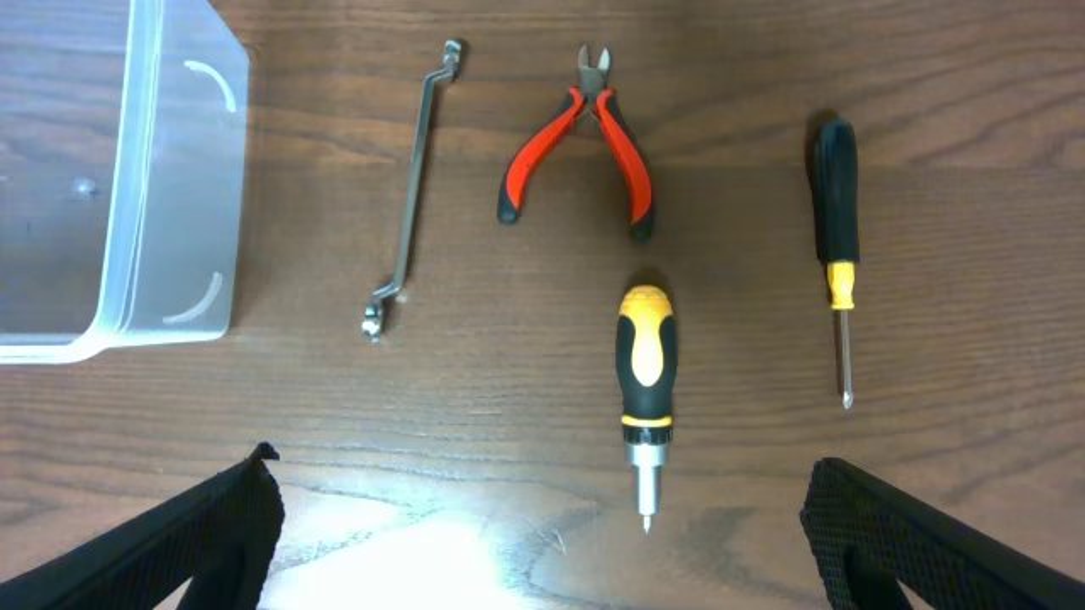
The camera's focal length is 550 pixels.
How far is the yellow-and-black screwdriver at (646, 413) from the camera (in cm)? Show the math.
Real size ~ 12.4 cm
Edges: (646, 285), (646, 532)
Apparent size = 532 - 285 = 247 px
Depth = focal length * real size / apparent size = 550 * 12.4 / 247 = 27.6 cm
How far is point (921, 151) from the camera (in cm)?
29.9
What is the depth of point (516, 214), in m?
0.288
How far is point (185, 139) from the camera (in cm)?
23.3
